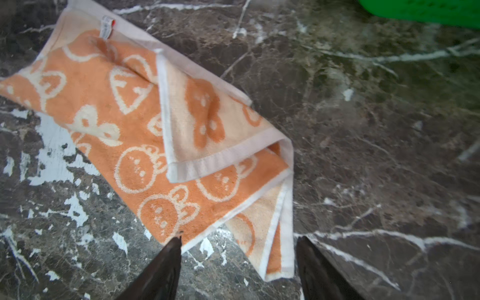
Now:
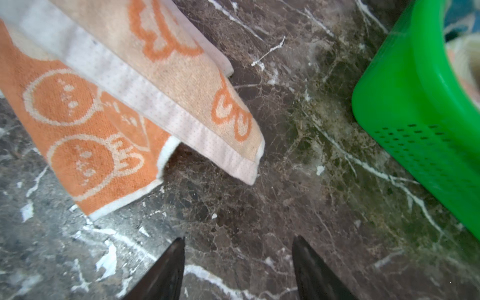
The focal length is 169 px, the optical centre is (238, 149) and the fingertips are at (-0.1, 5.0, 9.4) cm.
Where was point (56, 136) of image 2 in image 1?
[138, 201]
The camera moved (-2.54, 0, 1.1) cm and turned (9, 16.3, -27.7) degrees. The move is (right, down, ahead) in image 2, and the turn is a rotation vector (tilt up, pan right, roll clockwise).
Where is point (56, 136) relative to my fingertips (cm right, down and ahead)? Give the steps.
Match in image 1: (138, 201)
Lens distortion: small, but non-square pixels can throw off triangulation
Depth by eye ≈ 13.2 cm
Right of the camera = (x - centre x) × depth / focal length = (56 - 238) × 13.2 / 169 = -14.2 cm
Down from the camera = (y - centre y) × depth / focal length = (136 - 149) × 13.2 / 169 = -1.0 cm
From the fingertips = (right, down, depth) - fingertips = (-14.2, -1.0, 13.2) - (-0.1, 5.0, 9.4) = (-14.1, -6.0, 3.8) cm
Would the fingertips close on that exact spot? no
